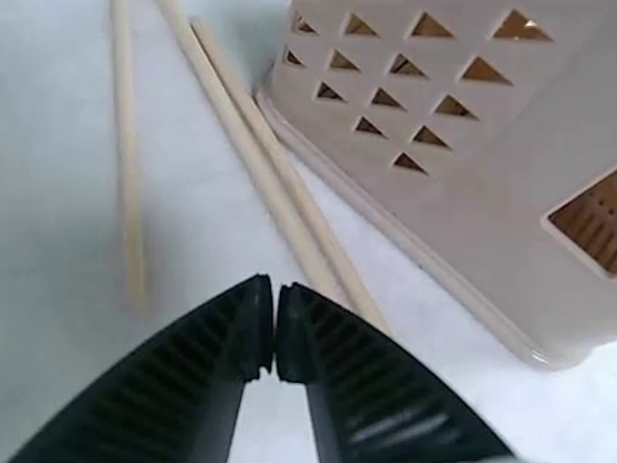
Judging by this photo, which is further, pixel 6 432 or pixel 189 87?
pixel 189 87

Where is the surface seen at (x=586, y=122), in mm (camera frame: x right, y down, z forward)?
(60, -24, 140)

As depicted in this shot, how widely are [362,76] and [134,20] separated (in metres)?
0.102

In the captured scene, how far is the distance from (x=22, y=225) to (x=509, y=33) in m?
0.149

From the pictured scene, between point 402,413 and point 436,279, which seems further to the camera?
point 436,279

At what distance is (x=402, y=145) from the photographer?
189 millimetres

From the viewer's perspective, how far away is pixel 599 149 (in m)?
0.143

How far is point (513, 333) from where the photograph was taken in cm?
22.0

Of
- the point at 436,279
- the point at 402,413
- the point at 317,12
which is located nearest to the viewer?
the point at 402,413

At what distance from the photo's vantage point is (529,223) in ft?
0.578

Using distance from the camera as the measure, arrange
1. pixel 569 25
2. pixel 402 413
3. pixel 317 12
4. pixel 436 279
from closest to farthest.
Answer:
pixel 402 413 < pixel 569 25 < pixel 317 12 < pixel 436 279

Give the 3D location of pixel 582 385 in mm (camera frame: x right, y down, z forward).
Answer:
(92, 51, 224)

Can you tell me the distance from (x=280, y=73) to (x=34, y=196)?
8.7cm

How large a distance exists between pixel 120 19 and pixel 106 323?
0.371ft

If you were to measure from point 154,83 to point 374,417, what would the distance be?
0.553ft

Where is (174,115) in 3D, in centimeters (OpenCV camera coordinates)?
(-4.7, -4.1, 22.4)

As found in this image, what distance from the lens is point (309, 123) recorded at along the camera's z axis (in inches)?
8.62

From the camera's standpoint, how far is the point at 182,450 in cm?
8.6

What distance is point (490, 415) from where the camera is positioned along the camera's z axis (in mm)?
212

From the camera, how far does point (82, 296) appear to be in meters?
0.195

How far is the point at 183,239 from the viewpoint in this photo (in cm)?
20.8

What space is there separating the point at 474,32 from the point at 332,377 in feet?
0.282
